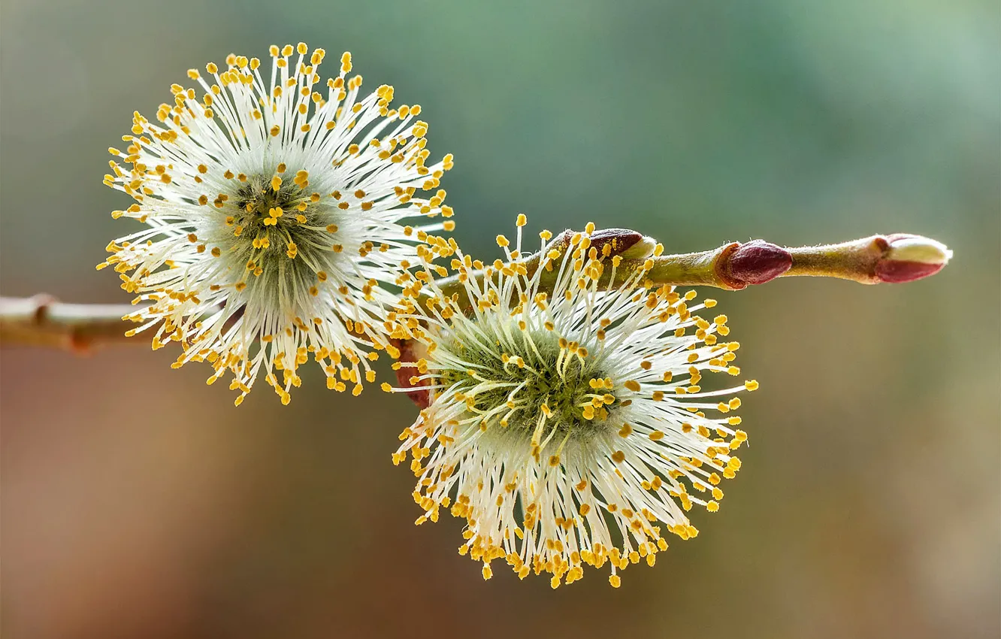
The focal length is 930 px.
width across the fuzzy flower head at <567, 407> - 2.5cm
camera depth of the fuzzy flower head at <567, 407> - 6.5cm
